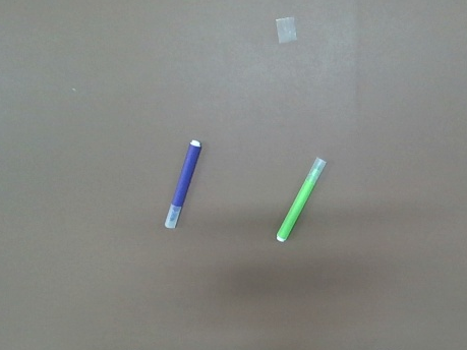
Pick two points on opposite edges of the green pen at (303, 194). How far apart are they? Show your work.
Actual size ≈ 13.3 cm
Endpoints: (279, 241), (322, 159)
Size in pixels = √((322 − 279)² + (241 − 159)²) = 93 px
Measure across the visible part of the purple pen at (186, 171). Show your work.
Actual size ≈ 13.6 cm
Endpoints: (169, 228), (197, 140)
Size in pixels = √((197 − 169)² + (228 − 140)²) = 92 px
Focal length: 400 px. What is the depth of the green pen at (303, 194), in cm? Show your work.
Depth = focal length × actual size ÷ size in pixels = 400 × 13.3 ÷ 93 = 57.2 cm
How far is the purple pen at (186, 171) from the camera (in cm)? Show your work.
Depth = focal length × actual size ÷ size in pixels = 400 × 13.6 ÷ 92 = 59.1 cm
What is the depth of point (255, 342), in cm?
62.0
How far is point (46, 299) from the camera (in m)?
0.613
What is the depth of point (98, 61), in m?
0.531
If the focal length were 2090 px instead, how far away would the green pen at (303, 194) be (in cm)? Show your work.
Depth = focal length × actual size ÷ size in pixels = 2090 × 13.3 ÷ 93 = 298.9 cm
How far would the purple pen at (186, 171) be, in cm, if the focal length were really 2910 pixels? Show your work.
Depth = focal length × actual size ÷ size in pixels = 2910 × 13.6 ÷ 92 = 430.2 cm
